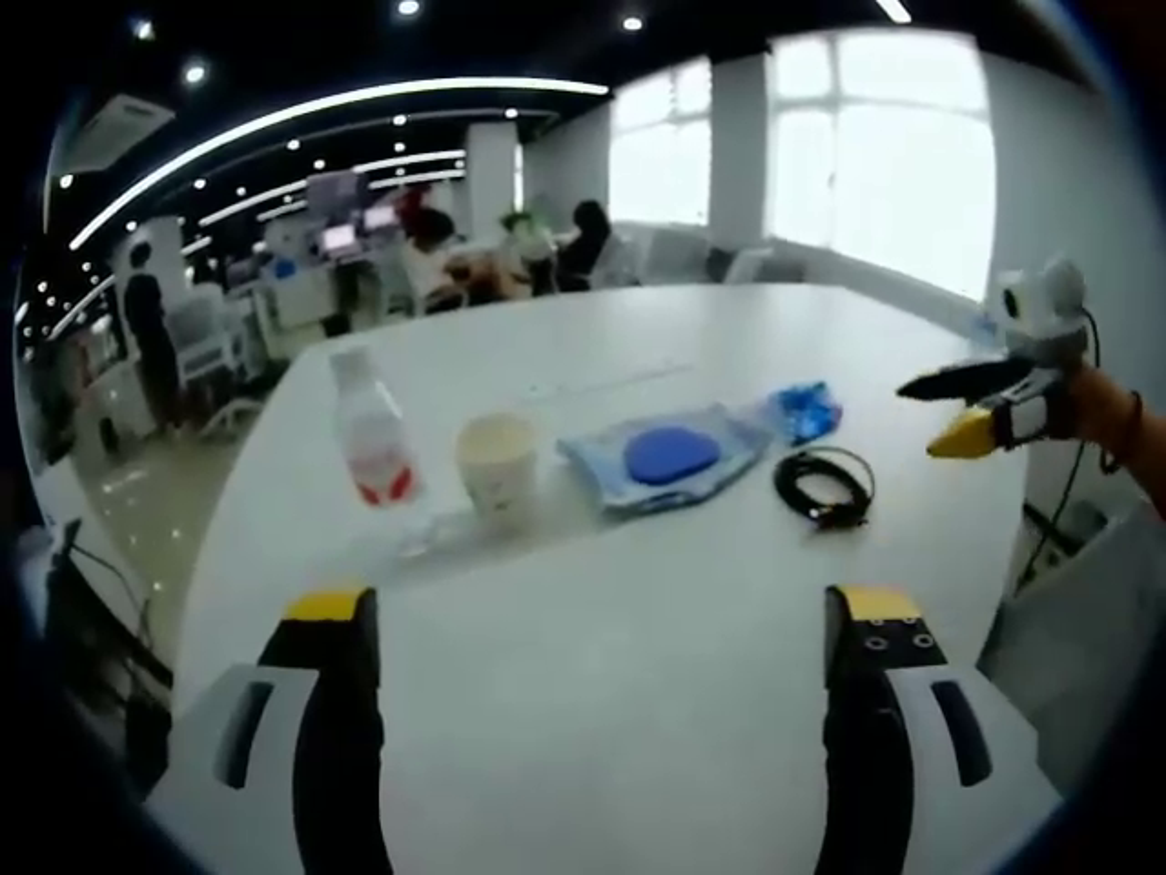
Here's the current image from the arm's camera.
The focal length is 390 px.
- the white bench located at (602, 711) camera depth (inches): 7.2
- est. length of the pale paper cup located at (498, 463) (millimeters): 90
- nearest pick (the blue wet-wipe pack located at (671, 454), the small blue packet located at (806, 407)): blue wet-wipe pack
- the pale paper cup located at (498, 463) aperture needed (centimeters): 5.7
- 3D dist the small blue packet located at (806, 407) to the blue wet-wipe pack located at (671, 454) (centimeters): 22.3
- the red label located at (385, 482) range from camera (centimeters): 23.8
